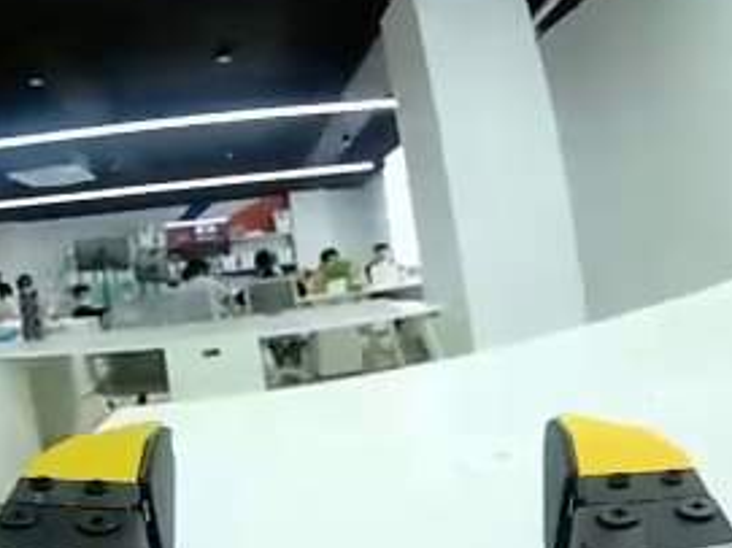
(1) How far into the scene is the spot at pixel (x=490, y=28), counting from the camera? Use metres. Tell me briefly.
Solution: Approximately 2.66m.
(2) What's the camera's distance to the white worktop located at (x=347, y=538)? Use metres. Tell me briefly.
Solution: Estimated at 0.41m.
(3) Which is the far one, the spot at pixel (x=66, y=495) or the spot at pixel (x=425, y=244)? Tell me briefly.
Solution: The spot at pixel (x=425, y=244), it's more distant.
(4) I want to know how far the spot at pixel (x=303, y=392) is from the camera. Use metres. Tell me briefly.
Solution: 1.00m, roughly.
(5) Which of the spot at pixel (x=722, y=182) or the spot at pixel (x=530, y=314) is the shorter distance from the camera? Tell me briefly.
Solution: The spot at pixel (x=722, y=182) is nearer.
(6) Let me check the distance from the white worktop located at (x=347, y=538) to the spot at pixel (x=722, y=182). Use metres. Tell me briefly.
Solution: Close to 2.55m.
